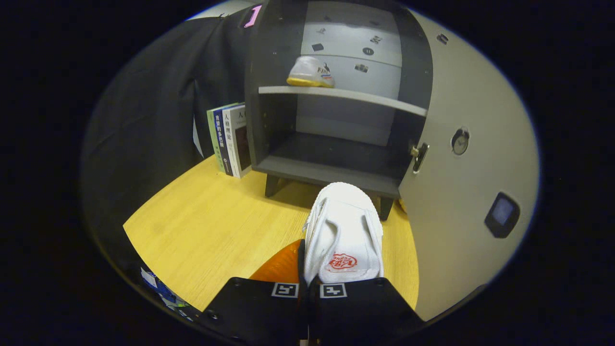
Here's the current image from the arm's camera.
nearer the camera? the wooden tabletop at x=212, y=231 or the open shoe cabinet at x=336, y=116 -> The wooden tabletop
Let me know the depth of the surface at x=440, y=149. In cm, please. -> 16cm
Depth to the surface at x=398, y=222, please. In cm, please. -> 37cm
camera to the surface at x=225, y=226 distance pls
In cm, please. -> 34cm
Length of the straight line joining the wooden tabletop at x=212, y=231 and the open shoe cabinet at x=336, y=116? In cm, please. -> 57cm
Say the depth of the surface at x=328, y=104. In cm, please. -> 50cm
The surface at x=332, y=109 vs the surface at x=219, y=93, which is nearer the lens? -> The surface at x=332, y=109
